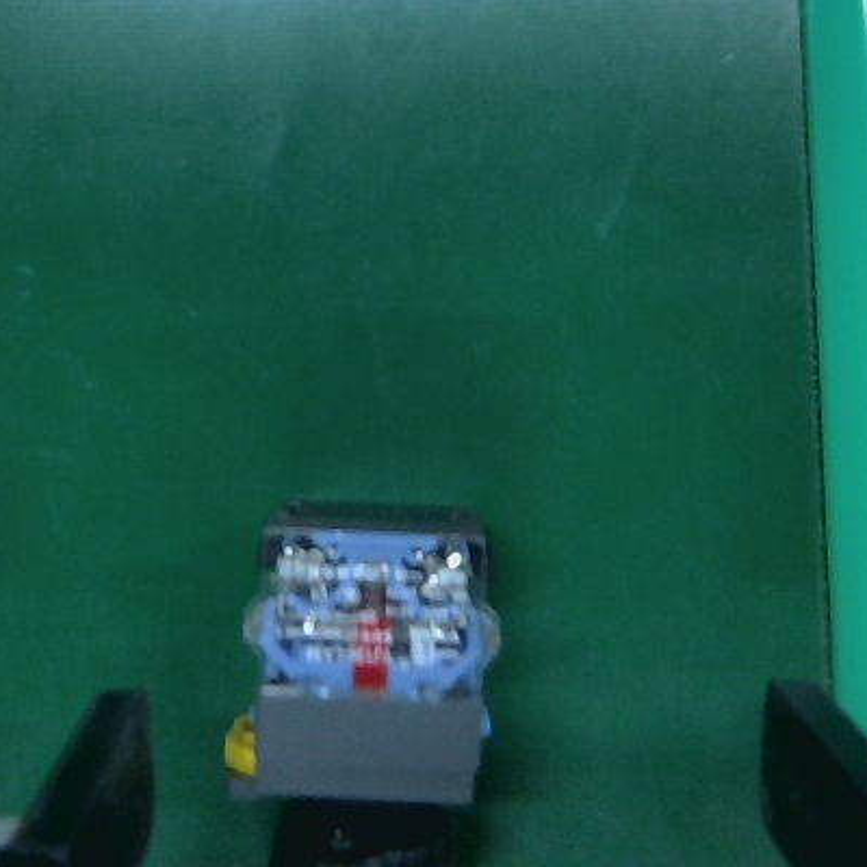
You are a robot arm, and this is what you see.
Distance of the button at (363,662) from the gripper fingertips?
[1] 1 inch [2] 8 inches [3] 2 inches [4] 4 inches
1
